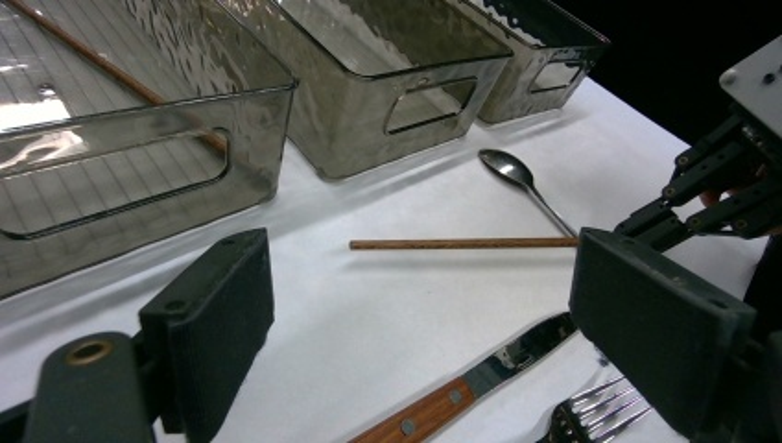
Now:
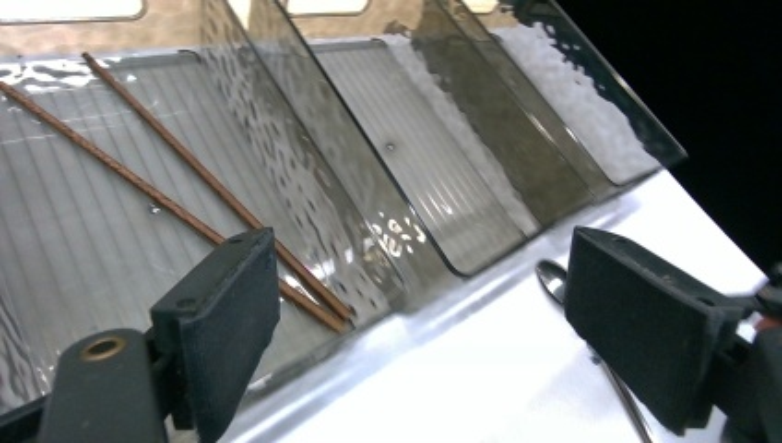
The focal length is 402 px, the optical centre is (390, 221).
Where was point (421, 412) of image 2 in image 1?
[354, 262]
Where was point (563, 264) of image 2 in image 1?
[512, 154]
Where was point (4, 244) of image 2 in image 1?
out of view
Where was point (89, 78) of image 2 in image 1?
out of view
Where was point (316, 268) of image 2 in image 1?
hidden
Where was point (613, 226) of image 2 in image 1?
[559, 127]
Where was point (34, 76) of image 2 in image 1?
out of view
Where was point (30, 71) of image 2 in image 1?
out of view
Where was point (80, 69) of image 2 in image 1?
out of view
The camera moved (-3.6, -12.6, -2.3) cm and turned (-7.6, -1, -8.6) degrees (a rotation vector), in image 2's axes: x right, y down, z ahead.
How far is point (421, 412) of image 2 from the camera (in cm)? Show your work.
Match in image 1: (354, 262)
Lens distortion: small
Without the rotation = (354, 262) rotated by (7.6, 1, 8.6) degrees = (359, 203)
Shift in y = 203 - 412 = -209 px
Pixels from centre = 203 - 221 = -18 px
Depth = (focal length · move down - pixels from centre · move ahead) / shift = (402 · (-12.6) - (-18) · (-2.3)) / (-209) = (-5065.2 - 41.4) / (-209) = -5106.6 / (-209) = 24.4 cm
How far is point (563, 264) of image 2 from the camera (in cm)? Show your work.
Match in image 1: (512, 154)
Lens distortion: small
Without the rotation = (512, 154) rotated by (7.6, 1, 8.6) degrees = (536, 118)
Shift in y = 118 - 264 = -146 px
Pixels from centre = 118 - 221 = -103 px
Depth = (focal length · move down - pixels from centre · move ahead) / shift = (402 · (-12.6) - (-103) · (-2.3)) / (-146) = (-5065.2 - 236.9) / (-146) = -5302.1 / (-146) = 36.3 cm
